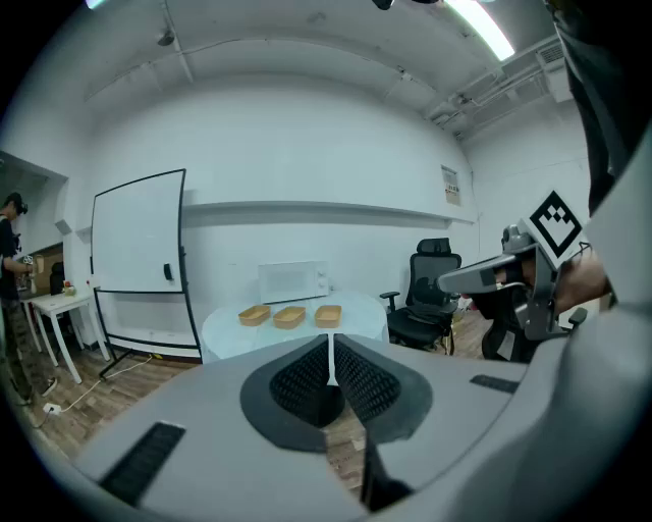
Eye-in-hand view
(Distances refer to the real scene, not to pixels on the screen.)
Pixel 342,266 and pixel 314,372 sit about 1.39 m from each other.
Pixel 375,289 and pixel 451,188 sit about 1.87 m from each other.
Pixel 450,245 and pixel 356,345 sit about 2.49 m from each other.
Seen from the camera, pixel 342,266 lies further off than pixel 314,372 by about 1.38 m.
